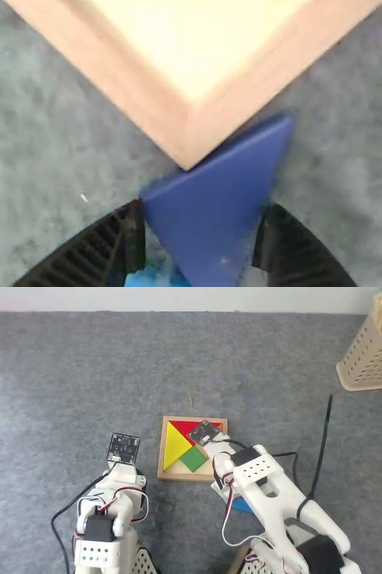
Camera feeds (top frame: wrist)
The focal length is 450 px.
How far is the surface at (250,3) from the surface at (75,124) in mm? Answer in JSON.
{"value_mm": 54}
Am I right that the surface at (7,256) is closer to the camera than the surface at (206,17), or not? Answer in JSON.
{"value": false}
What is the depth value of the dark blue triangle seen at (215,205) in mm? Answer in JSON.
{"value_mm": 122}
Report the depth value at the surface at (75,124). [mm] Answer in JSON.
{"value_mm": 119}
Give me the depth of the surface at (281,116). [mm] Answer in JSON.
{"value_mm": 117}
What's the camera depth reading for the surface at (258,211) in mm? Answer in JSON.
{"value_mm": 122}
What is the distance between the dark blue triangle seen at (215,205) and the surface at (281,116), measured point to point in mm? Answer in JSON.
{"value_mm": 29}
Let me know the depth of the surface at (111,114). [mm] Answer in JSON.
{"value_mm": 118}
